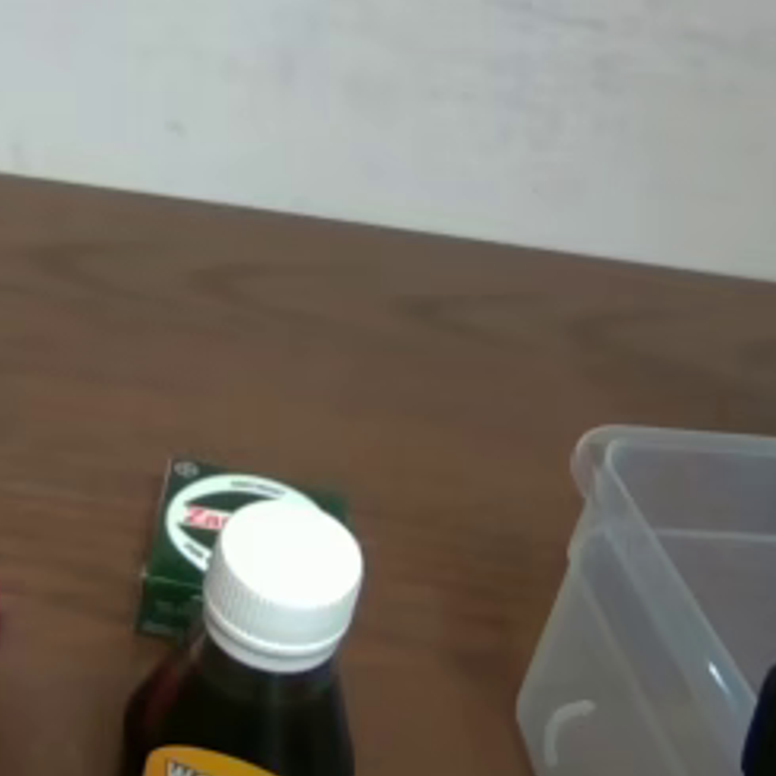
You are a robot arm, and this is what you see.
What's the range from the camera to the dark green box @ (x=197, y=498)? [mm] The depth is 340 mm.
